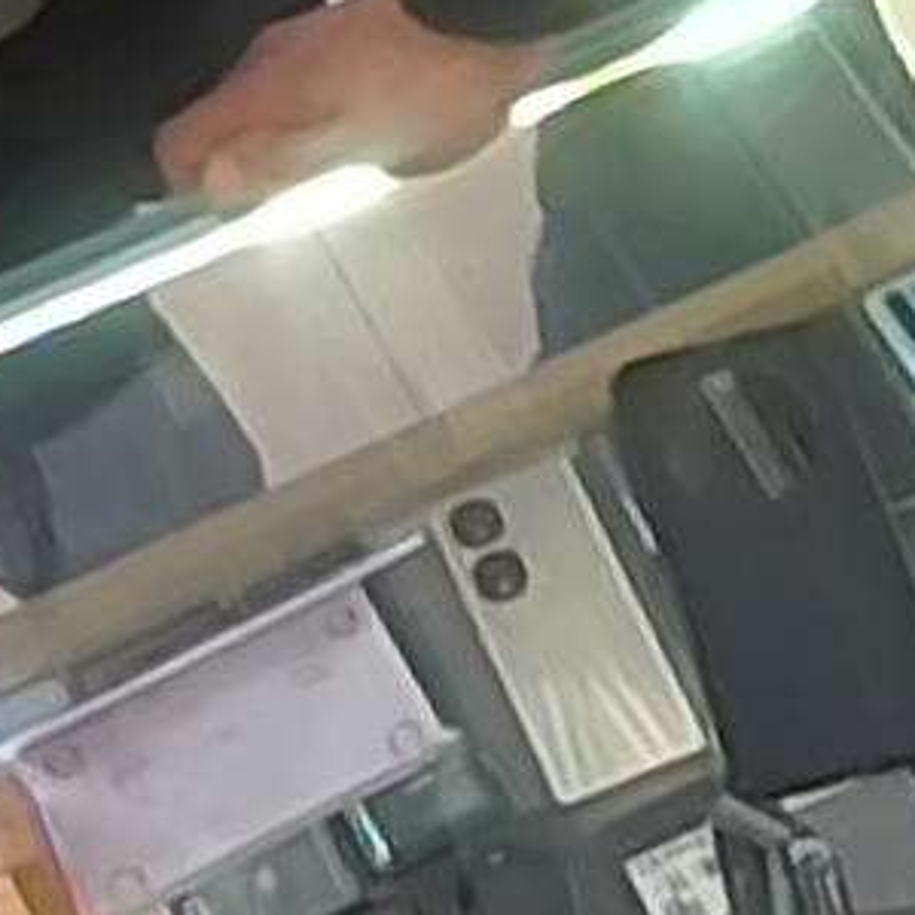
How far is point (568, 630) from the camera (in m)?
1.120
